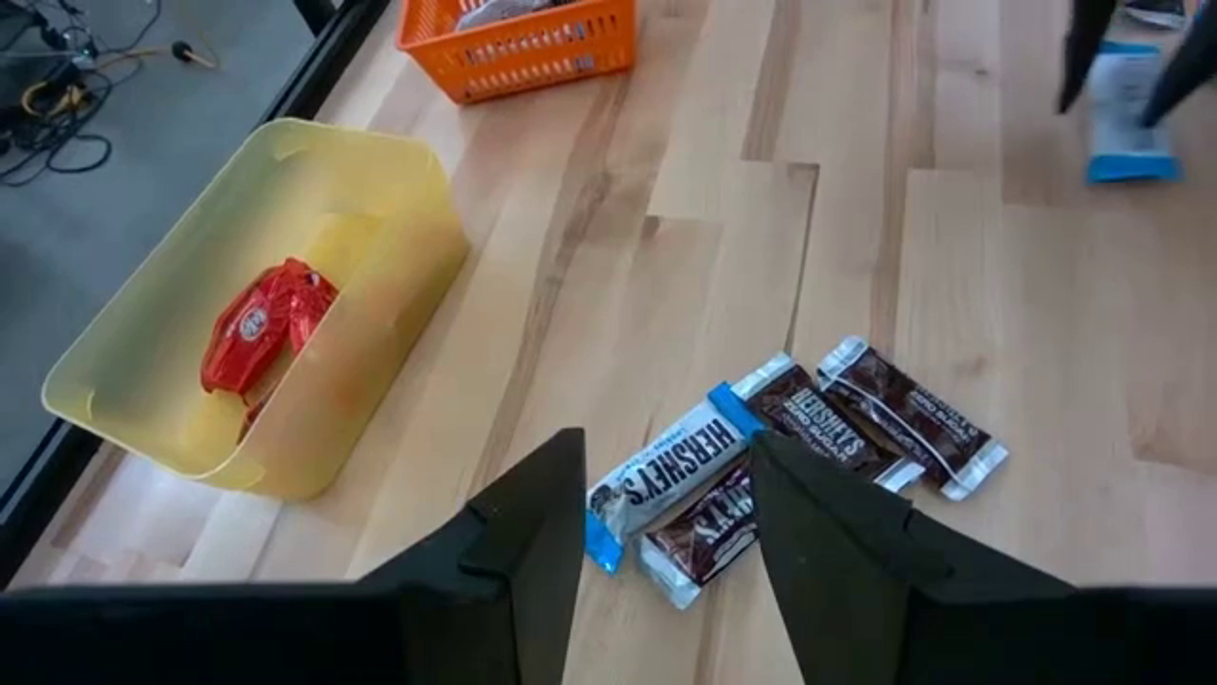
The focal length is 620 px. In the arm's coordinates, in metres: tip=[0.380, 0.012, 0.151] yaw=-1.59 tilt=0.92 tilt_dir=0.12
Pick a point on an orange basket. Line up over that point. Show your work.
Orange basket: at (563, 44)
Spot straight below the gripper: (716, 606)
Error right in the image ≈ -0.062 m
Error up in the image ≈ 0.318 m
Image right, in the arm's axes = (cos(yaw), sin(yaw)) = (cos(-1.59), sin(-1.59)) = (-0.019, -1.000)
Image up, in the arm's axes = (-sin(yaw), cos(yaw)) = (1.000, -0.019)
Move = error right × image right + error up × image up = -0.062 × (-0.019, -1.000) + 0.318 × (1.000, -0.019) = (0.319, 0.056) m
New position = tip + move = (0.380, 0.012) + (0.319, 0.056) = (0.699, 0.068) m
Distance to move = √(0.319² + 0.056²) = 0.324 m
Lined up before moving (within 0.02 m)? 0.324 ≥ 0.02, so no
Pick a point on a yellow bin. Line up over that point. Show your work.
Yellow bin: at (328, 196)
Spot straight below the gripper: (716, 606)
Error right in the image ≈ -0.214 m
Error up in the image ≈ 0.238 m
Image right, in the arm's axes = (cos(yaw), sin(yaw)) = (cos(-1.59), sin(-1.59)) = (-0.019, -1.000)
Image up, in the arm's axes = (-sin(yaw), cos(yaw)) = (1.000, -0.019)
Move = error right × image right + error up × image up = -0.214 × (-0.019, -1.000) + 0.238 × (1.000, -0.019) = (0.242, 0.209) m
New position = tip + move = (0.380, 0.012) + (0.242, 0.209) = (0.622, 0.221) m
Distance to move = √(0.242² + 0.209²) = 0.320 m
Lined up before moving (within 0.02 m)? 0.320 ≥ 0.02, so no
